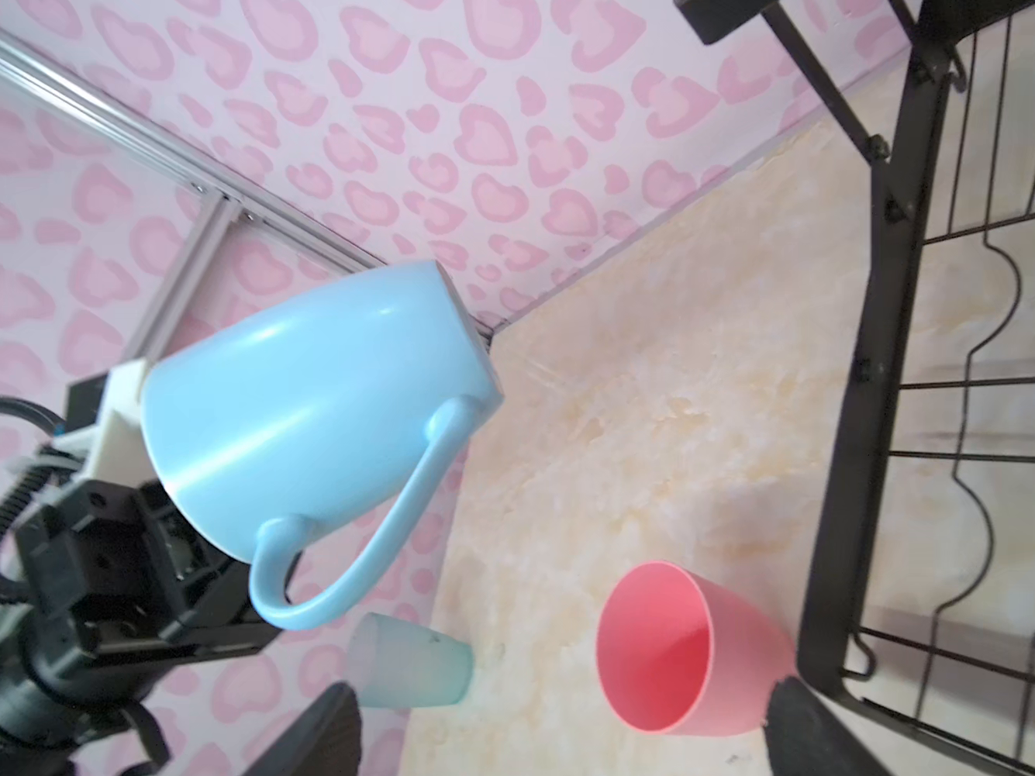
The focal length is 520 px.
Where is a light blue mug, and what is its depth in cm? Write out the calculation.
Location: (326, 407)
Edge pixels: (269, 308), (394, 557)
Span in pixels = √((394 − 269)² + (557 − 308)²) = 279 px
Real span ≈ 8.8 cm
Depth = focal length × real span ÷ span in pixels = 520 × 8.8 ÷ 279 = 16.4 cm
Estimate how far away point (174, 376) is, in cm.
16.8
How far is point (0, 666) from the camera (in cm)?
20.6
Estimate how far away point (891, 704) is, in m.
0.26
